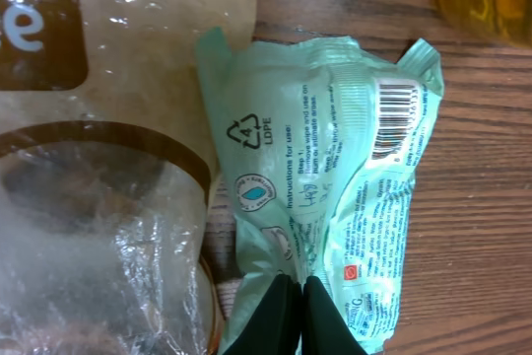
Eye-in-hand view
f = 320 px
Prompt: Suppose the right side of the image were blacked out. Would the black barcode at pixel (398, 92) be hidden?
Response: yes

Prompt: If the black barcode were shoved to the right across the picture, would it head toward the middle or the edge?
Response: the edge

